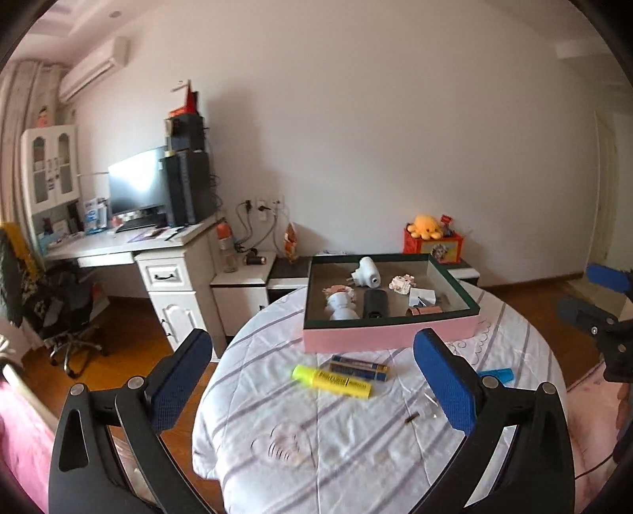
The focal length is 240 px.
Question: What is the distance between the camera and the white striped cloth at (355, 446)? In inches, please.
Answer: Roughly 7.7 inches.

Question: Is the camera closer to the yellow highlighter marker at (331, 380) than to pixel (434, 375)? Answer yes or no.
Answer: No.

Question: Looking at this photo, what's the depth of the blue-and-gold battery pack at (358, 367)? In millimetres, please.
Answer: Roughly 288 millimetres.

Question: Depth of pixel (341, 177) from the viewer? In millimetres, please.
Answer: Roughly 1314 millimetres.

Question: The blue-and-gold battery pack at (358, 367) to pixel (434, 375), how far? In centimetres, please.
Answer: Roughly 22.5 centimetres.

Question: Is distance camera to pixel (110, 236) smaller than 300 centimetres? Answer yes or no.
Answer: Yes.

